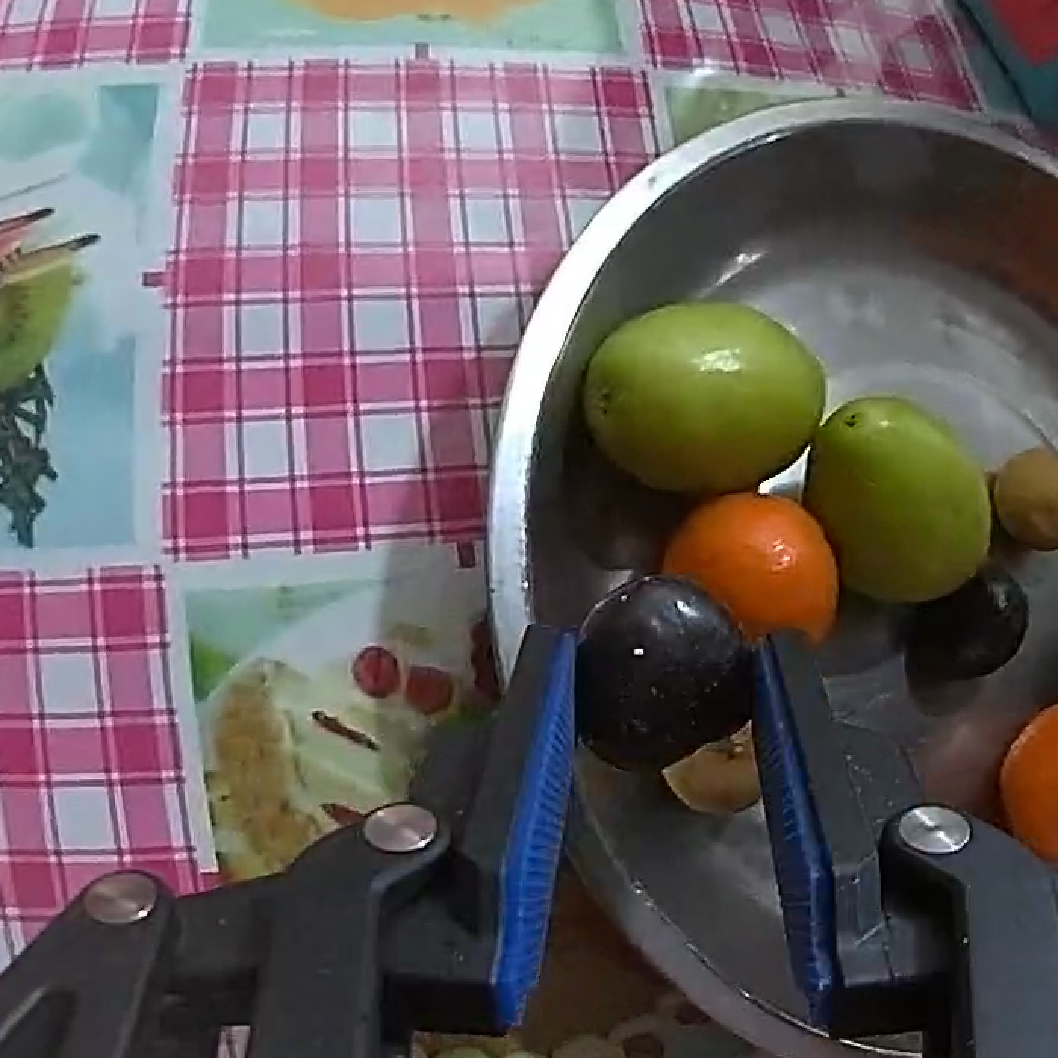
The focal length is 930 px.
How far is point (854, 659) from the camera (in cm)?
20.3
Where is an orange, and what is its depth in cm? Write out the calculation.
Position in the image: (759, 554)
Edges: (694, 510), (834, 614)
Size in the image = √((834 − 694)² + (614 − 510)²) = 174 px
Physical size ≈ 3.3 cm
Depth = focal length × physical size / size in the image = 930 × 3.3 / 174 = 17.6 cm
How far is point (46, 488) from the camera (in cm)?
15.8
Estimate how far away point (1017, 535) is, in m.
0.218
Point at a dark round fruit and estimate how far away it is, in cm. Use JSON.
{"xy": [666, 663], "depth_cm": 11.8}
